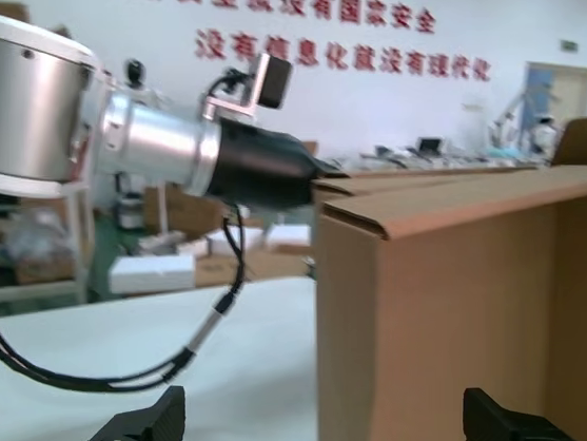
Is the point at [335, 36] less than 800 centimeters from the camera? Reply YES or NO.
=> YES
how far apart the point at [49, 132] and the point at [329, 121]
Measure in cm. Number only.
=> 463
What's the distance from my viewpoint to the point at [246, 170], in cm? Number only.
=> 35
From this vantage point, how far off is the point at [238, 48], in cm? Number only.
=> 415
Which is farther from the spot the photo was taken from, the point at [254, 419] or the point at [329, 121]?
=> point at [329, 121]
how much farther is the point at [142, 352] compared to the point at [49, 132]
Measure in cm. Number only.
=> 27
Estimate the real-world distance between the point at [142, 352] and the point at [238, 48]. Measure in cm. Number only.
=> 407
